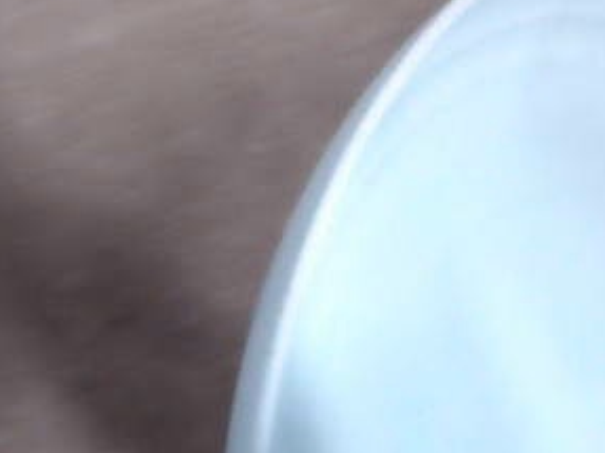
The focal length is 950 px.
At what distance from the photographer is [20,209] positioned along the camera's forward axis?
0.31m

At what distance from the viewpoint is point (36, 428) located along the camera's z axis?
0.28 meters

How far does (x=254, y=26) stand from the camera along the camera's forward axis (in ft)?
1.18

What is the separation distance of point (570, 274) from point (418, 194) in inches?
1.66

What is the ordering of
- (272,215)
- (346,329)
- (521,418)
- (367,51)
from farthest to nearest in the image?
(367,51)
(272,215)
(521,418)
(346,329)

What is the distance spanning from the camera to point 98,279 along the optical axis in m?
0.30

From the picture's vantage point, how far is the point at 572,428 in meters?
0.19

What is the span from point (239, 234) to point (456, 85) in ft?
0.53

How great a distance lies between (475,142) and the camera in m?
0.17

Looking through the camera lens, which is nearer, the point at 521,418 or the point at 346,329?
the point at 346,329

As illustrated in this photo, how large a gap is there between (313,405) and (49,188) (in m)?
0.19

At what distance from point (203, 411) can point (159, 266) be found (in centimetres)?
5.0

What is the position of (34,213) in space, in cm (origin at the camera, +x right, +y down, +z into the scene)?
(-8.7, -0.4, 30.8)

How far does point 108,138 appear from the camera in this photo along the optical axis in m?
0.33

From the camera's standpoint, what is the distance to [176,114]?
335 mm

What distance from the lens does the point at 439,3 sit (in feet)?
1.27

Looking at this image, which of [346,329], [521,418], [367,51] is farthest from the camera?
[367,51]

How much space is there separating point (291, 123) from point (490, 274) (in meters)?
0.18

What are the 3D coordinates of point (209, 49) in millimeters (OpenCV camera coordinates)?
(-34, -64, 350)

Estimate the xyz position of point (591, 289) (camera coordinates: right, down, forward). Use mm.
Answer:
(57, 13, 193)

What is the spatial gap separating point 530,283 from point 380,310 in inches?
1.45

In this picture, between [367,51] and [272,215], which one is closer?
[272,215]

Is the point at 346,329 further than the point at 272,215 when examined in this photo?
No
